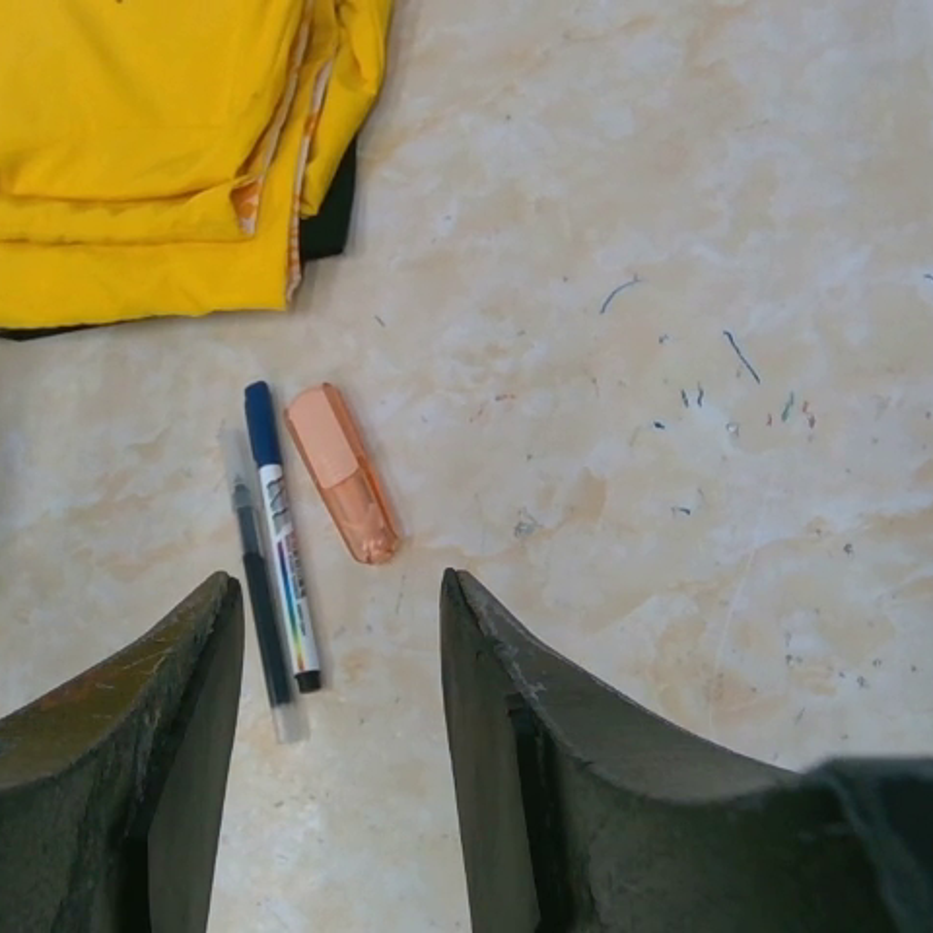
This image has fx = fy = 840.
Measured directly from the gripper's fingertips, is the folded yellow cloth at (113, 146) at most 500 mm away?
Answer: Yes.
In the image, should the folded yellow cloth at (113, 146) move up or down to reach the thin dark pen at (263, 593)?
Answer: Down.
Looking at the image, is the thin dark pen at (263, 593) to the left or to the right of the gripper's fingertips?
Answer: Left.
After the gripper moves 200 mm in its pointing direction, are the fingertips beyond the point level with the thin dark pen at (263, 593)?
Answer: Yes.
